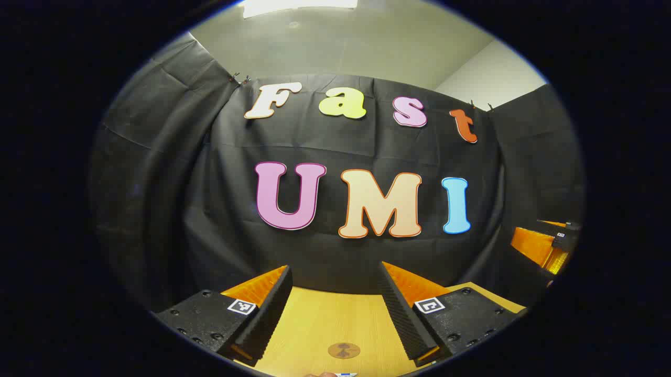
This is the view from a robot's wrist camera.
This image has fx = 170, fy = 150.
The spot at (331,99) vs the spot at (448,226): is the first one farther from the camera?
yes
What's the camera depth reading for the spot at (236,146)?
Around 68.9cm.
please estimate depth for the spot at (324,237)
About 63.4cm from the camera.
